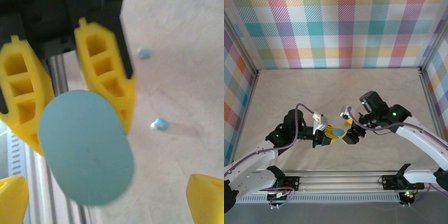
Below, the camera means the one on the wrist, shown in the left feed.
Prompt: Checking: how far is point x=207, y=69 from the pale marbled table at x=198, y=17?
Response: 11.8 cm

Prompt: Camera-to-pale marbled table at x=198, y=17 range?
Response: 40.0 cm

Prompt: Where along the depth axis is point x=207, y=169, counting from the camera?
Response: 30.5 cm

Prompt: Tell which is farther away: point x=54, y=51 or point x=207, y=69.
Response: point x=207, y=69

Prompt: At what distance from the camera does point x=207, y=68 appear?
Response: 35.9 cm

